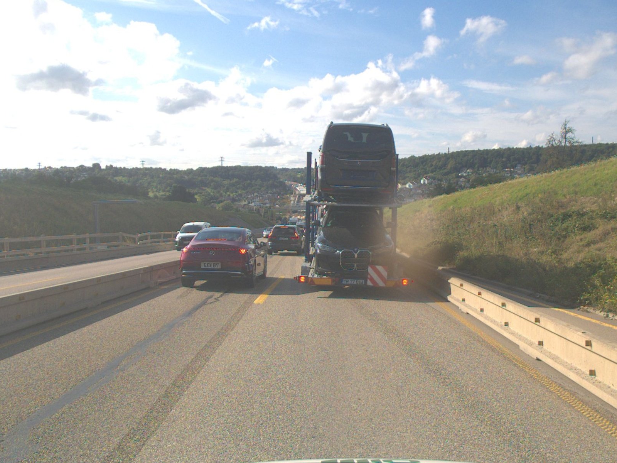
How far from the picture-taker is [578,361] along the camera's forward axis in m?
6.38

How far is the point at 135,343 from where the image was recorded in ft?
26.8

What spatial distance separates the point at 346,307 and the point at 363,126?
13.8 ft

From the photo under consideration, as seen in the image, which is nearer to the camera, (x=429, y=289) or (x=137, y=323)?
(x=137, y=323)

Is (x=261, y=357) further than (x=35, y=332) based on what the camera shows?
No

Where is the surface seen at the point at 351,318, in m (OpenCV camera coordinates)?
(0.72, 1.41, 10.50)

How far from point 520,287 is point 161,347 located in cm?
1032

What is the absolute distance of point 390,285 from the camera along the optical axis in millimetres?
13747

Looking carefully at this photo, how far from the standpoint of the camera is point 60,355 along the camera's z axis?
735 centimetres

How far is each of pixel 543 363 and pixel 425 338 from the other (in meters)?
1.88

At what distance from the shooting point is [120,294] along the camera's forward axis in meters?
13.2

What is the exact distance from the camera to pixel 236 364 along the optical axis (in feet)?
22.6

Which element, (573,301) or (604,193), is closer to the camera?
(573,301)

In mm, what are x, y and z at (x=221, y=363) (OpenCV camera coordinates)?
(-984, 1417, 7102)

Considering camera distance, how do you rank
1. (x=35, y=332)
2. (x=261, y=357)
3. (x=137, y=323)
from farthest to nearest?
(x=137, y=323) > (x=35, y=332) > (x=261, y=357)

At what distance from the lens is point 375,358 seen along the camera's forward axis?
7.40 m

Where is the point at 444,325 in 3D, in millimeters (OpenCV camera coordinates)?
(2181, 1437, 9911)

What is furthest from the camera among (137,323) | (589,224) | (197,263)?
(589,224)

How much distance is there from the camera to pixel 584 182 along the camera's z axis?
38.8 metres

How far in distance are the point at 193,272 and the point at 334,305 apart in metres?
3.79

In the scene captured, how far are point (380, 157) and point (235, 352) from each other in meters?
7.57

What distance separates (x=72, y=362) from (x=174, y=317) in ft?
11.8

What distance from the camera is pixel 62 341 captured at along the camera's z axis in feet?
28.0
